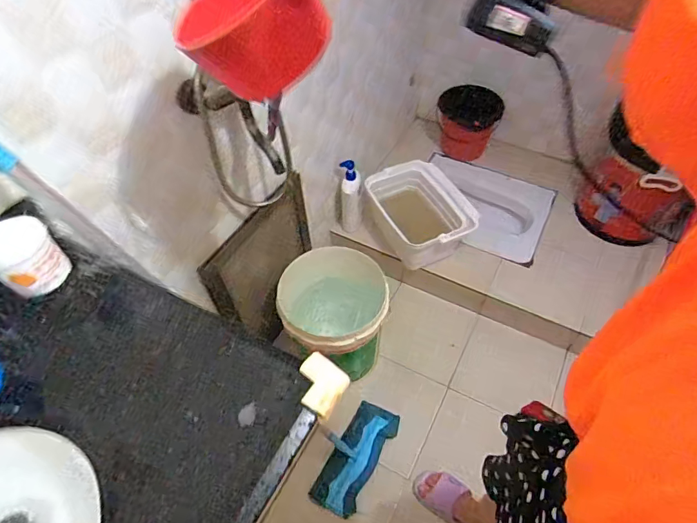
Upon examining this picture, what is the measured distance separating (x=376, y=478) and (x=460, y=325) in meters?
0.562

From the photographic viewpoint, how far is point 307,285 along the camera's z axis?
1270 millimetres

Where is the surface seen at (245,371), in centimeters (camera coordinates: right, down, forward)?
(-12.1, 13.0, 52.5)

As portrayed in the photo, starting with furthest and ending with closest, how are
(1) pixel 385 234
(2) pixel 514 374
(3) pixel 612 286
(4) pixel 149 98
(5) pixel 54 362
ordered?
1. (1) pixel 385 234
2. (2) pixel 514 374
3. (3) pixel 612 286
4. (4) pixel 149 98
5. (5) pixel 54 362

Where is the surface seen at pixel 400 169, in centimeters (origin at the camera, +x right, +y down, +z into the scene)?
(19.0, -33.0, 156.3)

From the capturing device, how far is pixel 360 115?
1.558 m

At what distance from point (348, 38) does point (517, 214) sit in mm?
868

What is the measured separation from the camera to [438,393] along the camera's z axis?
1361mm

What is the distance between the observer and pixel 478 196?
1.695m

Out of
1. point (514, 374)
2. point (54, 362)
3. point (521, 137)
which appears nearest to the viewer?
point (54, 362)

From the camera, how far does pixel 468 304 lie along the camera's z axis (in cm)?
151.0

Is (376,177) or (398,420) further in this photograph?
(376,177)

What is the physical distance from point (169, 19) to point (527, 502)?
0.860m

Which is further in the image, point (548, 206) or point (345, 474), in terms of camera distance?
point (548, 206)

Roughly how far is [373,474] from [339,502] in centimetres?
11.4

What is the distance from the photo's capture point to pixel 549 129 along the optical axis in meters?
1.708

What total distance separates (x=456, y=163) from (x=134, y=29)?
1.362 m

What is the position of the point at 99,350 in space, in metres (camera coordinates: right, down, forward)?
(-0.309, 0.111, 0.560)

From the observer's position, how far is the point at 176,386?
1.716 ft

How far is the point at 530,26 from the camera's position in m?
0.341

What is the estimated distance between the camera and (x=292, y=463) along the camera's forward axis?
47.1 cm

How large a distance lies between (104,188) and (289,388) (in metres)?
0.503
